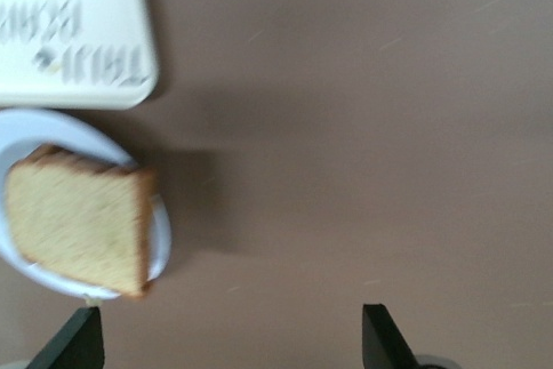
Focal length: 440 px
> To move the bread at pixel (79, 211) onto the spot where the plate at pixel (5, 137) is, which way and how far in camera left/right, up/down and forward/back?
left 0.08 m; up 0.07 m; forward 0.02 m
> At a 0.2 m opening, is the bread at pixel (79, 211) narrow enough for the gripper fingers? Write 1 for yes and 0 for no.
1
